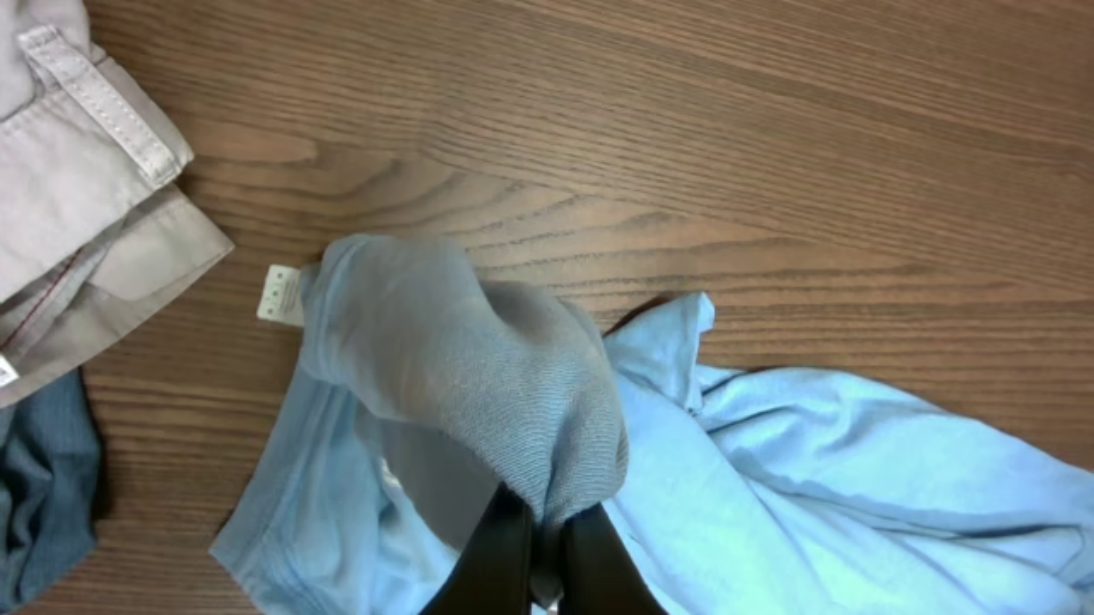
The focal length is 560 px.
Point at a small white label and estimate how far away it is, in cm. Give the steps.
Position in the image: (279, 306)
Edge pixels: (279, 322), (290, 269)
Size in pixels = √((290 - 279)² + (322 - 269)²) = 54 px
Real size ≈ 2.6 cm
Distance from the camera = focal length · real size / size in pixels = 560 · 2.6 / 54 = 27.0 cm
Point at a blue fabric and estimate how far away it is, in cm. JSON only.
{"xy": [817, 497], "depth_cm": 33.3}
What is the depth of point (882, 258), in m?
0.347
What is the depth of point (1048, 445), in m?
0.388
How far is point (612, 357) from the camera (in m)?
0.296
